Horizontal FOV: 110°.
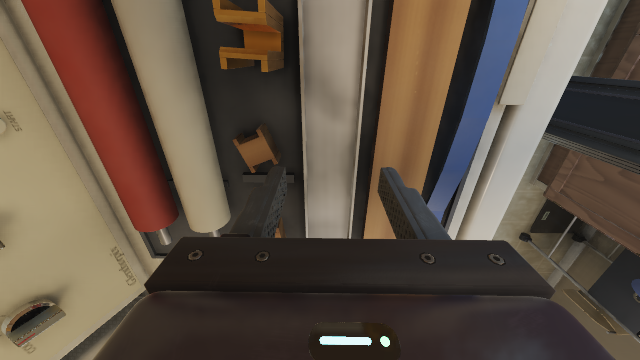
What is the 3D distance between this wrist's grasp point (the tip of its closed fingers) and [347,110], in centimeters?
8.9

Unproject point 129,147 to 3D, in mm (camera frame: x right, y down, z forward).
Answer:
(-172, -29, 205)

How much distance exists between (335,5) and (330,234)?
239mm

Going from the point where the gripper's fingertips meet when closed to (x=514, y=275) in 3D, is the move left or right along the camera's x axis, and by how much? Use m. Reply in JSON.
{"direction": "right", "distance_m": 0.046}

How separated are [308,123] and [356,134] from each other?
49 mm

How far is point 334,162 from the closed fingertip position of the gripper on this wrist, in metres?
0.085

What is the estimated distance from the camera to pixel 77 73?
17.1 centimetres

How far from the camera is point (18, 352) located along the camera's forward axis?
237mm

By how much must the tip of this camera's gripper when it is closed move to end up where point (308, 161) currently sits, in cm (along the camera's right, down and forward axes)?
(-2.1, -1.9, 8.2)

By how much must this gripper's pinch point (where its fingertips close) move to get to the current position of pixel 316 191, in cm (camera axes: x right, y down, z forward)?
(-1.3, 1.4, 10.1)

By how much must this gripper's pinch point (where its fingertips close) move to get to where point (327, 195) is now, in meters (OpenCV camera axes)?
(0.000, 0.019, 0.103)

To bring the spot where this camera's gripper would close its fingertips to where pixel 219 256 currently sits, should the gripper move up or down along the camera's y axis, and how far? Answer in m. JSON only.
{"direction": "down", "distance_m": 0.024}

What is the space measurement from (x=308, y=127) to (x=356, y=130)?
0.157 ft

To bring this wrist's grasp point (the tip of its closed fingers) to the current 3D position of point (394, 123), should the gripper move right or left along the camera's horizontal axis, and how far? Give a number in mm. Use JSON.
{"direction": "right", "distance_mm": 62}

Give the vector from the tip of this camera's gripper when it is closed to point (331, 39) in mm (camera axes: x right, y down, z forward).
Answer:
(1, -118, 28)

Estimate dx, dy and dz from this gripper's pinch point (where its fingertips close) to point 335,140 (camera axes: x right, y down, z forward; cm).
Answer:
(0.7, -4.0, 7.1)

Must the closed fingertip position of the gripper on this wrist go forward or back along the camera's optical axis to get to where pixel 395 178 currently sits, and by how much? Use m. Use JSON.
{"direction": "back", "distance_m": 0.022}

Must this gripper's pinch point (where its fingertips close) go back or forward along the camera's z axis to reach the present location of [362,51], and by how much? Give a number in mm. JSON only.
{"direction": "forward", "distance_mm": 30}

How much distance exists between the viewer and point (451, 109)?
0.222 metres

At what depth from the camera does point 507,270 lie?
65 millimetres
